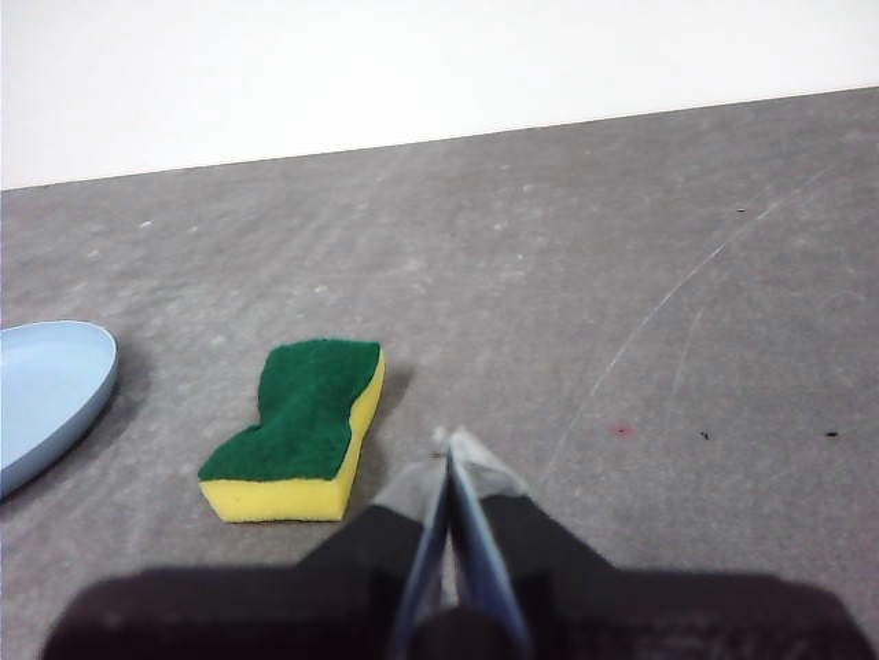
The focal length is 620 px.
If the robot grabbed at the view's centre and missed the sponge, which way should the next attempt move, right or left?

left

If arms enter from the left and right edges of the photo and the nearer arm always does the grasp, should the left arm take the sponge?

yes

